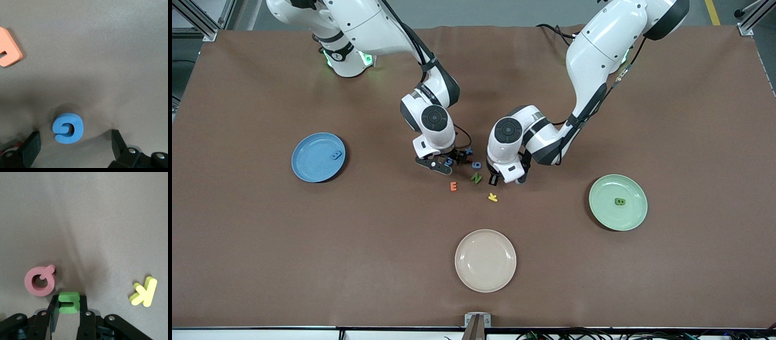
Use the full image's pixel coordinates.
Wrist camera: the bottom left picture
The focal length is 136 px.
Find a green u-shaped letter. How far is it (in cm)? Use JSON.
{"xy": [69, 302], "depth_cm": 15.7}
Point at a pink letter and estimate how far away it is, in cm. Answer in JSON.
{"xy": [40, 281], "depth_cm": 15.2}
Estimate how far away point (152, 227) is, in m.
0.14
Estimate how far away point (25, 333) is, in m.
0.11
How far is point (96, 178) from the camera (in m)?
0.13
